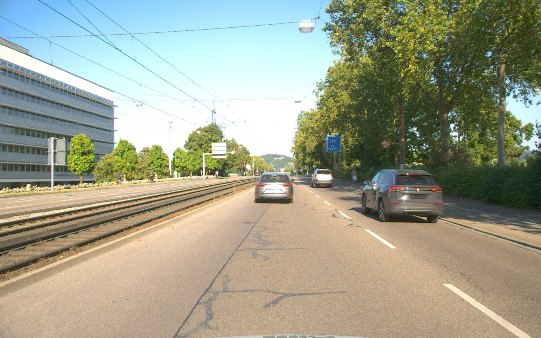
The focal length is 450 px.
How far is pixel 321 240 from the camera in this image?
32.8ft

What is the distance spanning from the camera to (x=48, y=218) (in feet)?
57.6

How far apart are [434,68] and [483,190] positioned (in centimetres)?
850

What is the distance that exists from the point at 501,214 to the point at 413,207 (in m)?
5.61

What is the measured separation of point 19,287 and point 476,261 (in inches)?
283

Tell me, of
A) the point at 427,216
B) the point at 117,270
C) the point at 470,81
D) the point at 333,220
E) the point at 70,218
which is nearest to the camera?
the point at 117,270

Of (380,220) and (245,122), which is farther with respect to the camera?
(245,122)

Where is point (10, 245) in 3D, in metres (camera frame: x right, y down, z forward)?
(-6.41, 1.82, 11.01)

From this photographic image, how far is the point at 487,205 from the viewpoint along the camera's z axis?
20.2 m

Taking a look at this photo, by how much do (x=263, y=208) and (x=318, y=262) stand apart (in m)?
11.5

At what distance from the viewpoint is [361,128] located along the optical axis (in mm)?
57643

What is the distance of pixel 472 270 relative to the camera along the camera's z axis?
726 centimetres

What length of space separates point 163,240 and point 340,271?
4545mm

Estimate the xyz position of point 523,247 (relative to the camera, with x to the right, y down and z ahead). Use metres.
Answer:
(5.43, 1.70, 9.95)

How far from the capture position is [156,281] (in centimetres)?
625

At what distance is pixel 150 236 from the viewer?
10.4 meters

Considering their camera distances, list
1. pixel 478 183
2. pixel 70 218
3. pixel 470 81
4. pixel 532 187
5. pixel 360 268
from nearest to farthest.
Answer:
pixel 360 268, pixel 70 218, pixel 532 187, pixel 478 183, pixel 470 81

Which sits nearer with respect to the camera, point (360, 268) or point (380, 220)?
point (360, 268)

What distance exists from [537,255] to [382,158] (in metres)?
37.5

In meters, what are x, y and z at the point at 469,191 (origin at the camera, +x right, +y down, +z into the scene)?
(10.11, 1.28, 23.61)

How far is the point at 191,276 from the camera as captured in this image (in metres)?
6.59

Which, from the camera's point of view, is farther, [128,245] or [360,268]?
[128,245]

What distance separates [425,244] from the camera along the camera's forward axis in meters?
9.99
